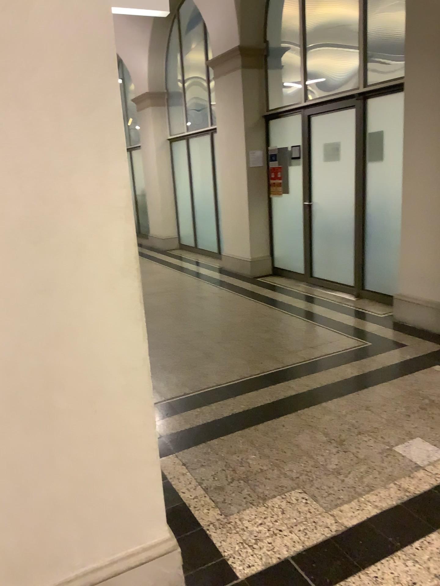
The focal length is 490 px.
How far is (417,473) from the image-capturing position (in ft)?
7.74

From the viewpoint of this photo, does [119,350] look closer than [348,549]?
Yes

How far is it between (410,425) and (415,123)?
2.62 meters

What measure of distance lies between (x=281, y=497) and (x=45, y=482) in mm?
1187

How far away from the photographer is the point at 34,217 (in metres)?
1.34

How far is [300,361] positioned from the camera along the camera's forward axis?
3.83 meters

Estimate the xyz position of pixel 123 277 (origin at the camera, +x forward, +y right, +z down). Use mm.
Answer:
(1480, -289, -29)

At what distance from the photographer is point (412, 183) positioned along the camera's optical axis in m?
4.27

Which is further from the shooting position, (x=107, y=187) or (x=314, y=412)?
(x=314, y=412)

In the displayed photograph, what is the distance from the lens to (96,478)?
5.13ft

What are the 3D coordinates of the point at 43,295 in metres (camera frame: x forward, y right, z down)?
(1.38, -0.50, 0.02)

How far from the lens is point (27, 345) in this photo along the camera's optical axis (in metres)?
1.39

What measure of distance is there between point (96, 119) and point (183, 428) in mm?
2062

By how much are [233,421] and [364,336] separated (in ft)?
5.87

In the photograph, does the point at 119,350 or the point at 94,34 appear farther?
the point at 119,350

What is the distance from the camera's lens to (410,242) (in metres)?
4.42

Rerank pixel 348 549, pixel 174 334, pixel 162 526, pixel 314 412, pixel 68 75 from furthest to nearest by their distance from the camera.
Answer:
pixel 174 334 > pixel 314 412 > pixel 348 549 > pixel 162 526 > pixel 68 75

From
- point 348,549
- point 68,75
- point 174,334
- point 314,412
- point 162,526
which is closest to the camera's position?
point 68,75

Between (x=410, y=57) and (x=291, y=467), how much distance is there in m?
3.42

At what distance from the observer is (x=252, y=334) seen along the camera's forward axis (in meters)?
4.55

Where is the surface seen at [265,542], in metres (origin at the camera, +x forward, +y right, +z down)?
(1.99, 0.19, 1.05)

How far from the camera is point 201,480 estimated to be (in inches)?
95.4

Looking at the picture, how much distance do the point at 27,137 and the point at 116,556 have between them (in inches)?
53.4
